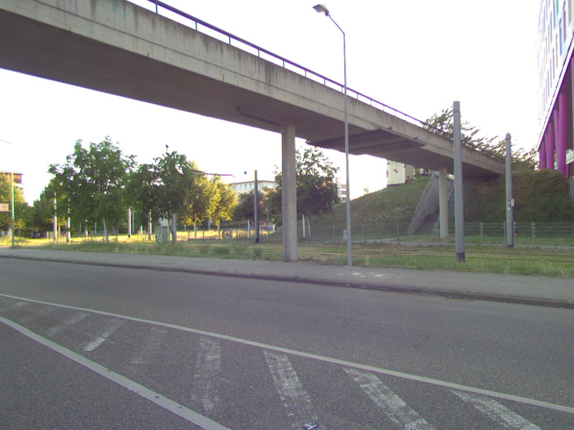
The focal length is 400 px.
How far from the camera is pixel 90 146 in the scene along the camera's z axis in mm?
28892

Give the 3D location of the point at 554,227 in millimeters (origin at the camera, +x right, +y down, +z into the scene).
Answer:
(20061, 877, 29403)

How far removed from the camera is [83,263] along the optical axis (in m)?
18.3

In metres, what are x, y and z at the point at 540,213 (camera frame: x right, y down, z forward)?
(19.75, -0.09, 30.57)

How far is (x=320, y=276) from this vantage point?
11.9m

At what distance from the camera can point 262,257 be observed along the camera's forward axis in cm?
1833

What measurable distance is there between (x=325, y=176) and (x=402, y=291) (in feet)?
92.8

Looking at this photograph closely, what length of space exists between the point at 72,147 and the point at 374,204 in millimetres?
29257

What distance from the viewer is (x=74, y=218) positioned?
27.9 metres

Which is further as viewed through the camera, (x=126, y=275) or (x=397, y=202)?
(x=397, y=202)

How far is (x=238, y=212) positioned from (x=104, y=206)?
53.9ft

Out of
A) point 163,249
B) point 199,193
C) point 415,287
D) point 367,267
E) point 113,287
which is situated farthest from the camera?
point 199,193

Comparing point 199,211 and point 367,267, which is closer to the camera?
point 367,267

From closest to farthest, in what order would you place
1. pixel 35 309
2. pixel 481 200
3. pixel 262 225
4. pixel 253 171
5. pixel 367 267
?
pixel 35 309, pixel 367 267, pixel 253 171, pixel 481 200, pixel 262 225

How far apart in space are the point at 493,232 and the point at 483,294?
25868mm

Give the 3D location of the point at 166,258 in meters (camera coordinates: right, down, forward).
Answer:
(-5.89, 2.07, 19.73)

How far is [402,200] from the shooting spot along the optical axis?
139 ft

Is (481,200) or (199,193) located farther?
(199,193)

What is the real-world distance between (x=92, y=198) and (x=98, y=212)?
247 cm

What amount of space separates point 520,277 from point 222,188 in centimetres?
5338

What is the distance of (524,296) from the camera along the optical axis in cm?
815

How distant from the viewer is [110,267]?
17.1 m

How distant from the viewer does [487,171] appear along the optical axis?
3564 cm
